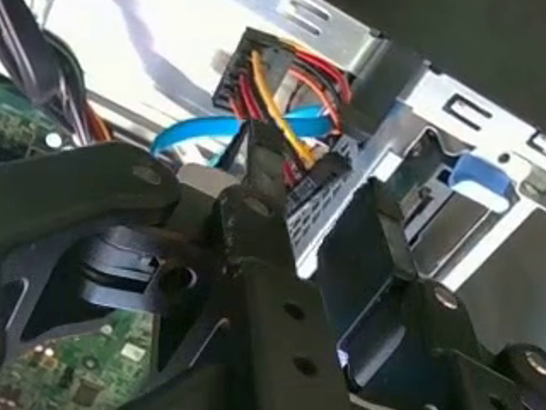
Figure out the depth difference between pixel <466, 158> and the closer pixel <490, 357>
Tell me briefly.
Estimated 6.5 cm.
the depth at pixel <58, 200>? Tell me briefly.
Its depth is about 9.8 cm.
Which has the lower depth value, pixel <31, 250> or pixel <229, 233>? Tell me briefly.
Pixel <31, 250>, I think.
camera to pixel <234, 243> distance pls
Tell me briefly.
I'd estimate 11.2 cm.
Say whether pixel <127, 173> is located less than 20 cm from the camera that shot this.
Yes
